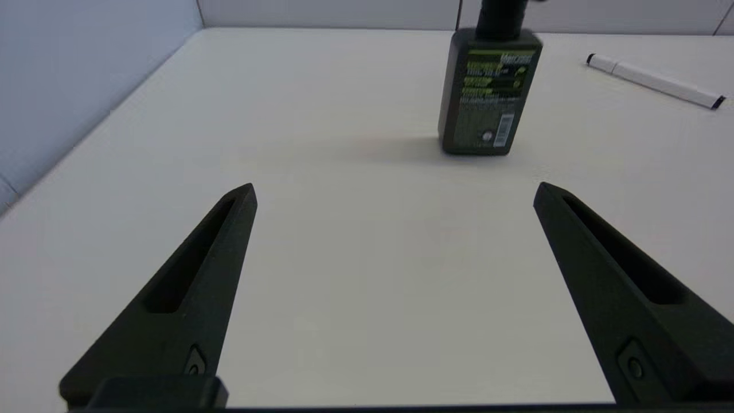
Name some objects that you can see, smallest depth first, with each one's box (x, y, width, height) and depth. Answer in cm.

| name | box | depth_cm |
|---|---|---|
| dark green pump bottle | [439, 0, 103, 155] | 27.9 |
| white marker pen | [587, 53, 139, 57] | 42.9 |

